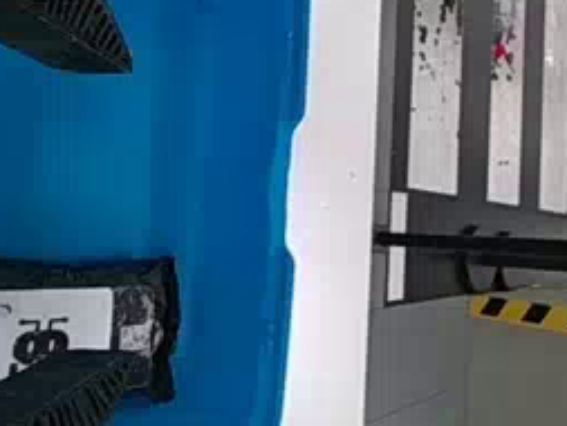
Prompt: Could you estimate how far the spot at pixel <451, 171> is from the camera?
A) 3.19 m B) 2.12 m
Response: B

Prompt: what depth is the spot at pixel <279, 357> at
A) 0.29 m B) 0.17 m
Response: A

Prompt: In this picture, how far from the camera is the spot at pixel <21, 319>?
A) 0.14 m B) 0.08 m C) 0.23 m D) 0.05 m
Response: C

